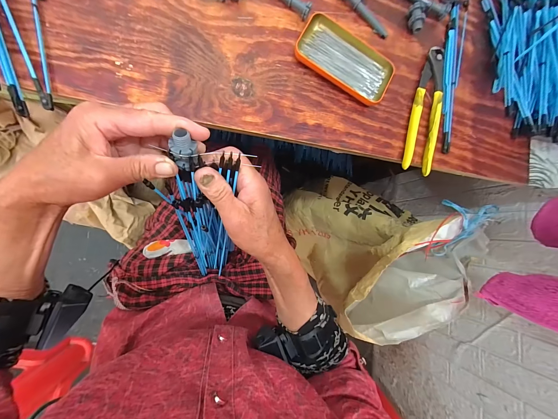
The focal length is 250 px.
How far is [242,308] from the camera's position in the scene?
41.3cm

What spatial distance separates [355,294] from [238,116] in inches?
15.20

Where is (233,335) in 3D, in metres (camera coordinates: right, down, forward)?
(-0.056, 0.154, 0.302)

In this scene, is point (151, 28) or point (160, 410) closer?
point (160, 410)

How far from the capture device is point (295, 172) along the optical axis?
1047mm

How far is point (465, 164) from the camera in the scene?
422 mm

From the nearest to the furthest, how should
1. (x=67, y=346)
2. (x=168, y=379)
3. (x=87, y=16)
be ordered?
(x=168, y=379), (x=87, y=16), (x=67, y=346)

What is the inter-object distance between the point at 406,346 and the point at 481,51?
1011 millimetres

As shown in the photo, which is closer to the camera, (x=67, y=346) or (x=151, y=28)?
(x=151, y=28)

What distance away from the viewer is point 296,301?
294 millimetres

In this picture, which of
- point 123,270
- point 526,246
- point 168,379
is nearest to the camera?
point 168,379

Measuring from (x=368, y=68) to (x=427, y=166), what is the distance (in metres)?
0.177

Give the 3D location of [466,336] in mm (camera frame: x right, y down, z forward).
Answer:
(585, 397, 768)

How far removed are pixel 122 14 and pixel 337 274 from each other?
31.14 inches

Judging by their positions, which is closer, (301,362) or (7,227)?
(7,227)

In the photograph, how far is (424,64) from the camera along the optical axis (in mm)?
410

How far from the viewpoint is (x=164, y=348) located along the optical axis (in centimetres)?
26.1

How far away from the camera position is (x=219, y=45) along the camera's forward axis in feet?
1.098

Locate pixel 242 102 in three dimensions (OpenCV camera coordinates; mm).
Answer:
(-49, -146, 335)

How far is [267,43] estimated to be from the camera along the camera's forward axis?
35.0 cm

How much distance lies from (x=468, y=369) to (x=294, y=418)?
2.719 feet

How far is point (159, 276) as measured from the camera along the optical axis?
42.7 cm

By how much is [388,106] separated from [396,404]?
120.1cm
